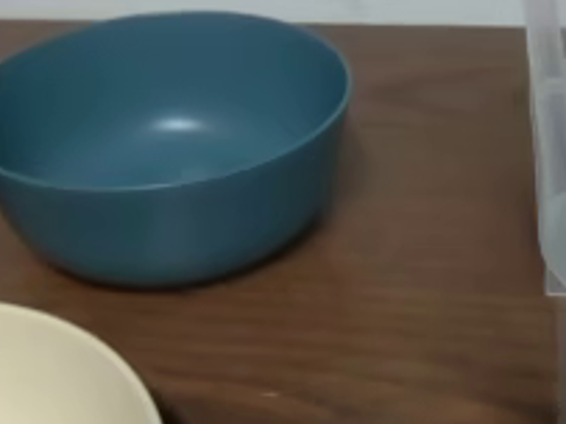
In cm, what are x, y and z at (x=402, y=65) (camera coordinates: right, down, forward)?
(7.5, -9.1, 55.5)

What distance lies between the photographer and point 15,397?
29.0 centimetres

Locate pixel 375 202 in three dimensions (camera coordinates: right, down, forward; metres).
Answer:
(0.045, -0.005, 0.435)

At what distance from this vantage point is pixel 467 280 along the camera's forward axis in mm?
382

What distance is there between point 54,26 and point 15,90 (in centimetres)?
20.7

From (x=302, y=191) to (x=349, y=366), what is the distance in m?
0.079

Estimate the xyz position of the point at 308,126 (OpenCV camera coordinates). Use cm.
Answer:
(1.4, -4.1, 44.0)

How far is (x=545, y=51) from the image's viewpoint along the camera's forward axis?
243 mm

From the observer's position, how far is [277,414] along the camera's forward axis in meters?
0.330

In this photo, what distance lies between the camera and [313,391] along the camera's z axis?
1.105 feet

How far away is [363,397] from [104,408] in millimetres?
105

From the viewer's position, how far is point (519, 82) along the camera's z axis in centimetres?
52.7

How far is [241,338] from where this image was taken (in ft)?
1.198

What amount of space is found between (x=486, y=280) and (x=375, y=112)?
15.5 centimetres

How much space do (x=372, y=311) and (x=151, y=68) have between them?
0.628ft

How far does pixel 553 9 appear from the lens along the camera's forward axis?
0.269 meters

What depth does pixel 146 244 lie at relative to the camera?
363mm
